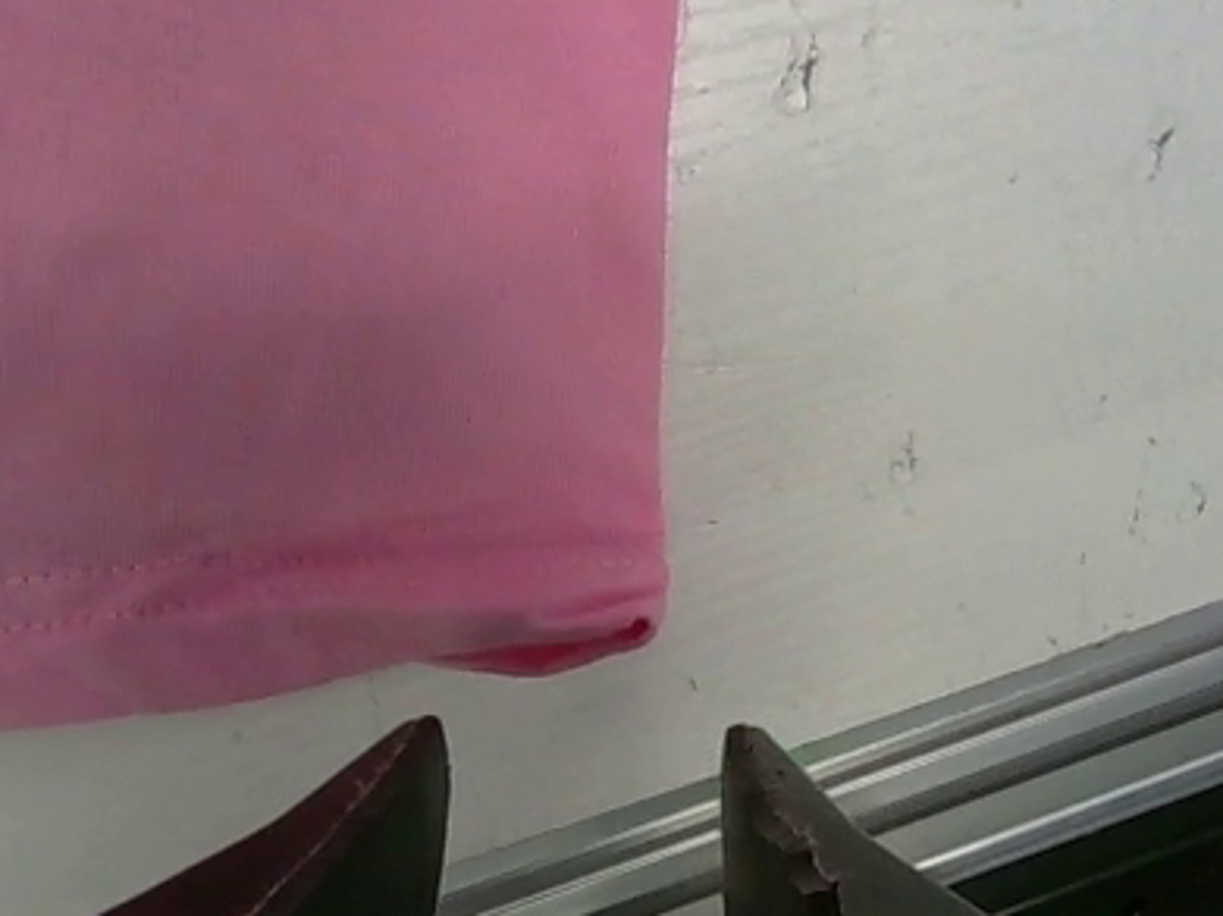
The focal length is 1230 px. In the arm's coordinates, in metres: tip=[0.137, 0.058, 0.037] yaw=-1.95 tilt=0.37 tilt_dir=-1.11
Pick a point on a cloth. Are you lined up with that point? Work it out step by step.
Cloth: pixel (148, 233)
Going straight down, the gripper lands at: (553, 670)
Gap right in the picture ≈ -0.039 m
Gap up in the picture ≈ 0.059 m
Picture right, in the arm's axes = (cos(yaw), sin(yaw)) = (cos(-1.95), sin(-1.95)) = (-0.370, -0.929)
Picture up, in the arm's axes = (-sin(yaw), cos(yaw)) = (0.929, -0.370)
Move = gap right × picture right + gap up × picture up = -0.039 × (-0.370, -0.929) + 0.059 × (0.929, -0.370) = (0.069, 0.014) m
Goal = tip + move = (0.137, 0.058) + (0.069, 0.014) = (0.206, 0.072) m
Length of the move = √(0.069² + 0.014²) = 0.070 m
Lined up (within 0.02 m)? 0.070 ≥ 0.02, so no
